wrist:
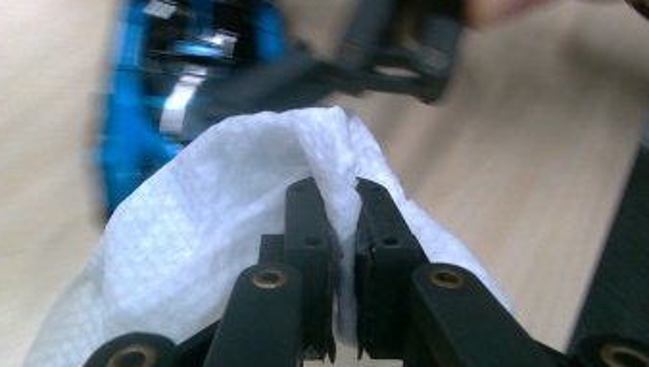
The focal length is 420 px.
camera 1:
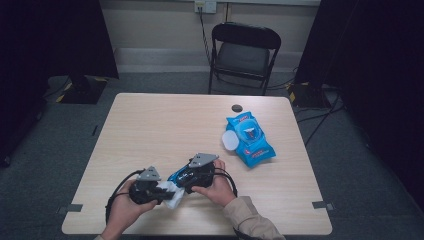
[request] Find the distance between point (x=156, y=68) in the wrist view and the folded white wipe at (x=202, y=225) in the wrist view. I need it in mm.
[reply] Somewhere around 80 mm.
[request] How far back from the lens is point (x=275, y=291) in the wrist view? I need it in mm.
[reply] Roughly 61 mm.
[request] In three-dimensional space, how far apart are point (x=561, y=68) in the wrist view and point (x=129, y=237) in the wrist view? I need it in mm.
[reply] They're about 253 mm apart.
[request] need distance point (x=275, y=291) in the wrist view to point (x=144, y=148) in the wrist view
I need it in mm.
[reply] Best guess: 92 mm.
